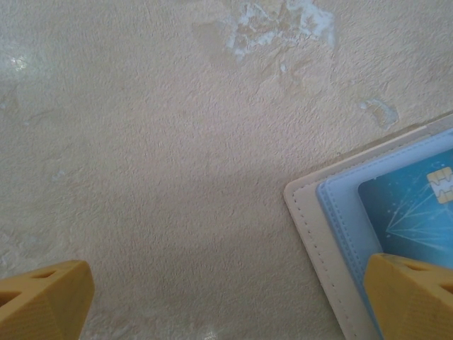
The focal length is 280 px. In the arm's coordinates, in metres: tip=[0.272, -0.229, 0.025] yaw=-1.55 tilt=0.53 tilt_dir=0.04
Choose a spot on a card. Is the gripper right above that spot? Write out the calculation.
Card: at (403, 205)
Going straight down, the gripper lands at: (226, 261)
Offset right in the picture ≈ 0.062 m
Offset up in the picture ≈ 0.022 m
Picture right, in the arm's axes = (cos(yaw), sin(yaw)) = (cos(-1.55), sin(-1.55)) = (0.021, -1.000)
Picture up, in the arm's axes = (-sin(yaw), cos(yaw)) = (1.000, 0.021)
Move = offset right × picture right + offset up × picture up = 0.062 × (0.021, -1.000) + 0.022 × (1.000, 0.021) = (0.023, -0.062) m
New position = tip + move = (0.272, -0.229) + (0.023, -0.062) = (0.295, -0.291) m
Distance to move = √(0.023² + (-0.062)²) = 0.066 m
Lined up (within 0.02 m)? 0.066 ≥ 0.02, so no
